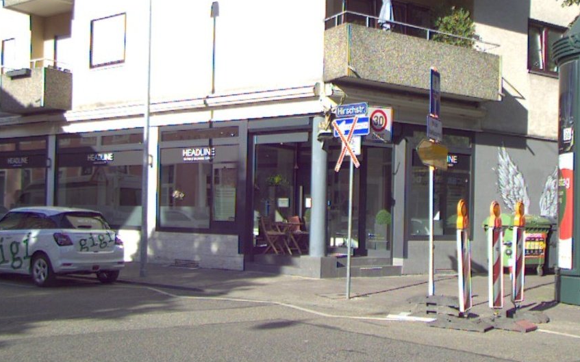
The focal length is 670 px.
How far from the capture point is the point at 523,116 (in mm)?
18185

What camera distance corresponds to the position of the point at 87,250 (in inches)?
505

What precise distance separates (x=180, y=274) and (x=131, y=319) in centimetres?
550

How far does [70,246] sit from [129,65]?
266 inches

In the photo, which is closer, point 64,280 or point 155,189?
point 64,280

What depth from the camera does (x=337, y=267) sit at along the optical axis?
14.7 metres

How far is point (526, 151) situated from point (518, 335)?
423 inches

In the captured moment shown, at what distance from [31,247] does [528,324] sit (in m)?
8.83

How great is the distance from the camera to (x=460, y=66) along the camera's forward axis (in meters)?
15.8

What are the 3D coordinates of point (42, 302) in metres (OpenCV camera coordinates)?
(-3.83, 1.80, 10.23)

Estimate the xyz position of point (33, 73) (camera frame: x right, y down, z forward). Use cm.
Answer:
(-718, -288, 1866)

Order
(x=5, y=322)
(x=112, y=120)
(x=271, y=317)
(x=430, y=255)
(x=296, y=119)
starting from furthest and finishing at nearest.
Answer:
(x=112, y=120) → (x=430, y=255) → (x=296, y=119) → (x=271, y=317) → (x=5, y=322)

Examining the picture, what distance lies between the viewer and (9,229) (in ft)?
43.3

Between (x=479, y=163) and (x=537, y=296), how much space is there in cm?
548

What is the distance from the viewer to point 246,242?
1570cm

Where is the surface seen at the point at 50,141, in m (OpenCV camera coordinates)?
(-7.06, -1.11, 19.62)

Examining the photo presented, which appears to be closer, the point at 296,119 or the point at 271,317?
the point at 271,317

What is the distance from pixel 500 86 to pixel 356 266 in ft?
20.9

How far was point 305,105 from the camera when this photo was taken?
14.7 meters

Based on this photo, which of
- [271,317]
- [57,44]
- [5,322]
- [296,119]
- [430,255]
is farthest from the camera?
[57,44]

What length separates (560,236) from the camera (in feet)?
38.3

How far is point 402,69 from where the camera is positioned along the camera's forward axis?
1481cm

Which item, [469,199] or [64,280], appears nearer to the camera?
[64,280]
